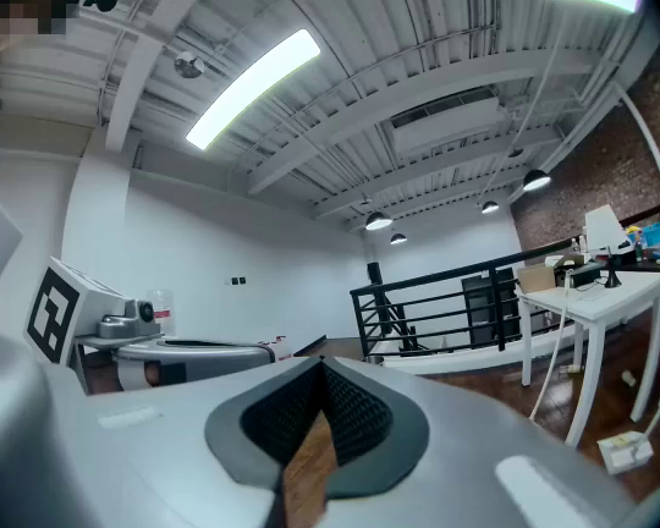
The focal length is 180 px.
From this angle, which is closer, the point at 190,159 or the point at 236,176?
the point at 190,159

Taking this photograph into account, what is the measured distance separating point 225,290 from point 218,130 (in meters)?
1.676

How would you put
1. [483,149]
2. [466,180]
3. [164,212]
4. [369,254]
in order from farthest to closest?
[369,254] > [466,180] > [483,149] > [164,212]

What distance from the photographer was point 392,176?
314.4 cm

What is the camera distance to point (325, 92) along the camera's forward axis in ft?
4.766

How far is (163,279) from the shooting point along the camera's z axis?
1430 mm

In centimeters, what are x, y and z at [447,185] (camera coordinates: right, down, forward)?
(300.2, -199.3, 403.3)

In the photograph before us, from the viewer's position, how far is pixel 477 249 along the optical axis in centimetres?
479.3

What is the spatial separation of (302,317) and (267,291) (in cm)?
85.1

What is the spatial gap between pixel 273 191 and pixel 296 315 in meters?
2.143

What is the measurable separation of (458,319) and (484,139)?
16.874 ft

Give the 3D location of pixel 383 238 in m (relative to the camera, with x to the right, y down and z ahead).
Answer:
(1.831, -0.863, 6.211)

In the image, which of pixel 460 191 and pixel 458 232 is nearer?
pixel 460 191

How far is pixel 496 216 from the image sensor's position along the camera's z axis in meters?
4.534

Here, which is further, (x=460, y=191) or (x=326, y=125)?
(x=460, y=191)

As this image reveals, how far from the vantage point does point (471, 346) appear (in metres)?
1.439

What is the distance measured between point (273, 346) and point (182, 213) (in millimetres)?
1949

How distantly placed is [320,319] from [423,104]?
3706 millimetres

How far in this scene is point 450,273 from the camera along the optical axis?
1544mm

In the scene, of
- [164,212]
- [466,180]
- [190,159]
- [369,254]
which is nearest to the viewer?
[164,212]

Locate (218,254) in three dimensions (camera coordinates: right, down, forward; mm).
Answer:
(-1334, -106, 2013)

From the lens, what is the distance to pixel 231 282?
2113 mm

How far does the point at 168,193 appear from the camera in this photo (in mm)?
1534
